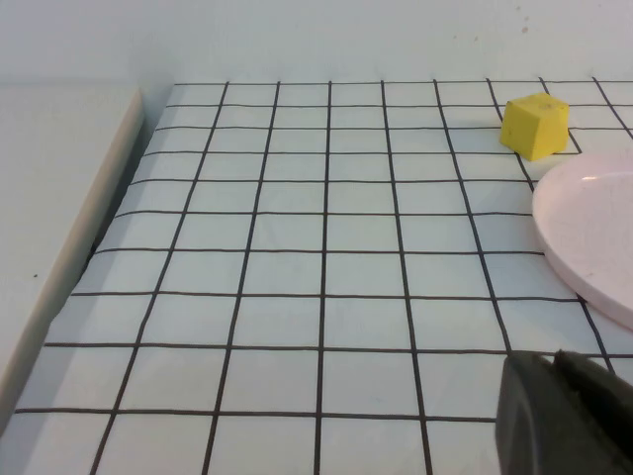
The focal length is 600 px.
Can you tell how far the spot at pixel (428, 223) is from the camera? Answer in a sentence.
The spot at pixel (428, 223) is at a depth of 47.3 centimeters.
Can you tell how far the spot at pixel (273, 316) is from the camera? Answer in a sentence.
The spot at pixel (273, 316) is at a depth of 39.6 centimeters.
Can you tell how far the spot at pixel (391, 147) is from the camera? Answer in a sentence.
The spot at pixel (391, 147) is at a depth of 55.8 centimeters.
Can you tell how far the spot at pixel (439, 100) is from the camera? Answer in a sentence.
The spot at pixel (439, 100) is at a depth of 62.8 centimeters.
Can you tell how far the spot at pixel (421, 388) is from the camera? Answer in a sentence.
The spot at pixel (421, 388) is at a depth of 35.3 centimeters.
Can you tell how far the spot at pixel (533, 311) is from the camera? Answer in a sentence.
The spot at pixel (533, 311) is at a depth of 40.1 centimeters.
